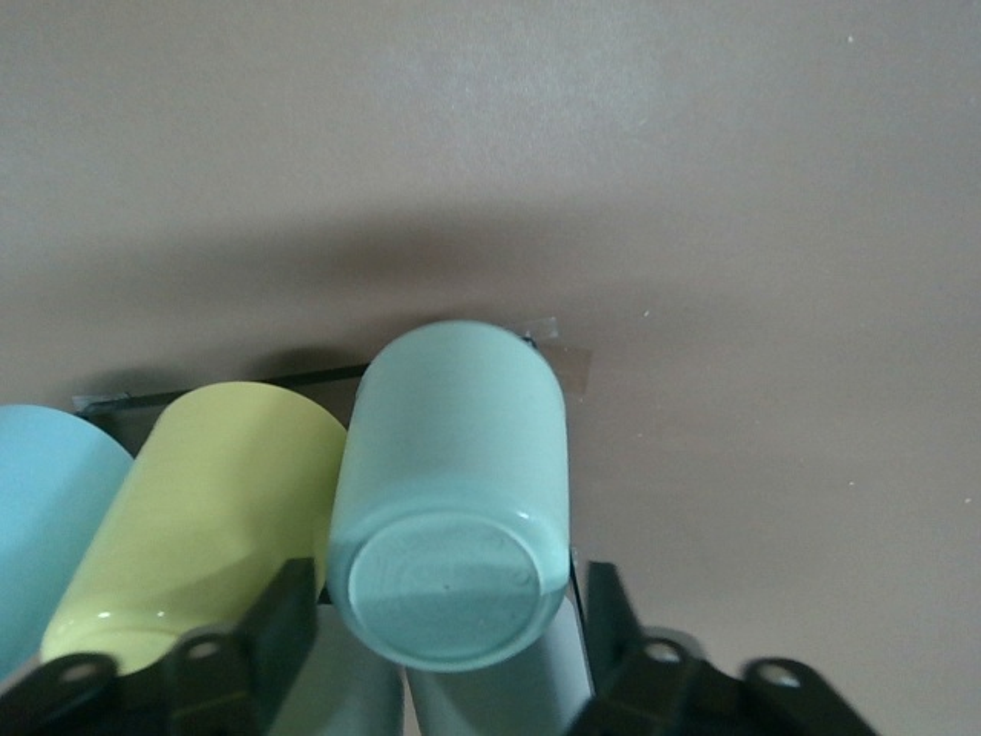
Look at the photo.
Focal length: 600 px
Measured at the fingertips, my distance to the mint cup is 4.5 cm.
